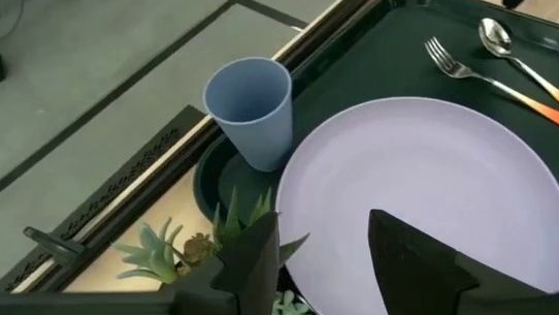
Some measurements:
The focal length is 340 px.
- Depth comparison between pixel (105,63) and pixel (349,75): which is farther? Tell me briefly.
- Of the two, pixel (105,63) and pixel (349,75), the farther is pixel (105,63).
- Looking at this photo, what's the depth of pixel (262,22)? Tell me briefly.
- The distance from the camera to pixel (262,22) is 2.05 m.
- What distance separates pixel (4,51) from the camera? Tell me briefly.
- The depth of pixel (4,51) is 2.30 m.
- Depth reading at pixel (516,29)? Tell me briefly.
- Pixel (516,29) lies at roughly 0.43 m from the camera.
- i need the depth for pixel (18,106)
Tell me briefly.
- From the lens, pixel (18,106) is about 1.97 m away.
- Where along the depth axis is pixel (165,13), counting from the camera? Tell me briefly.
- Looking through the camera, pixel (165,13) is about 2.26 m away.
